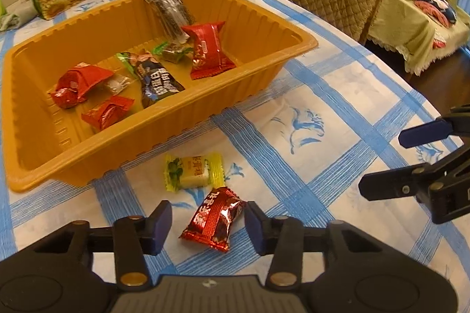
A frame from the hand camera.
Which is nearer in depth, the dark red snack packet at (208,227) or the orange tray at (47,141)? The dark red snack packet is nearer the lens.
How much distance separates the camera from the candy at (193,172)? Around 19.1 cm.
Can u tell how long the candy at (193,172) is About 4.6 cm.
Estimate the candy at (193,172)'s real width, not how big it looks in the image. The candy at (193,172): about 2.4 cm.
